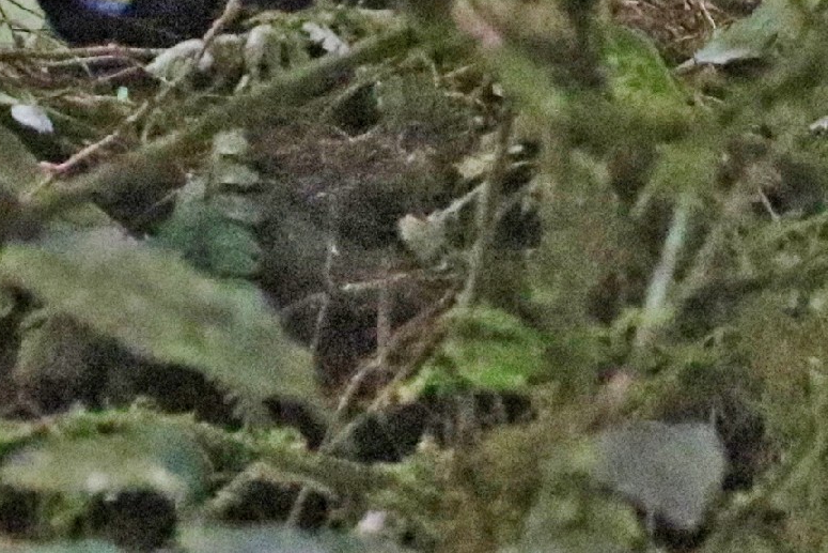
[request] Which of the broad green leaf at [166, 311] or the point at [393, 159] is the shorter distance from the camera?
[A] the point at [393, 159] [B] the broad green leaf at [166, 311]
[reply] B
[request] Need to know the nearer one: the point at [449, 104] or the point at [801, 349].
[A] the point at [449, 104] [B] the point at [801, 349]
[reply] B
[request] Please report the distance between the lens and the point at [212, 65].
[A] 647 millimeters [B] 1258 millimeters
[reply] B
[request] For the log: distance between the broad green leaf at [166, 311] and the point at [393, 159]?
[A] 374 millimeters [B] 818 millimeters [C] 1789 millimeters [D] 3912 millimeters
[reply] A
